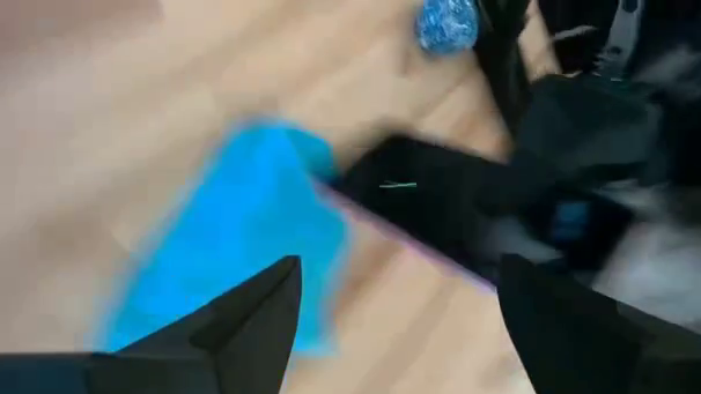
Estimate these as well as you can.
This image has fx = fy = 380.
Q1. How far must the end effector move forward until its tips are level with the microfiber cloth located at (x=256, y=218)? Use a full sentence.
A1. Measured along the approach axis, the fingertips are short of the microfiber cloth by 0.163 metres.

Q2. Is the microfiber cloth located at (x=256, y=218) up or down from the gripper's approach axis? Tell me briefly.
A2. Move down.

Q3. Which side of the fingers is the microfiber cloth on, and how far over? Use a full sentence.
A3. Centering the tool tip on the microfiber cloth calls for a sideways translation of 0.096 metres left.

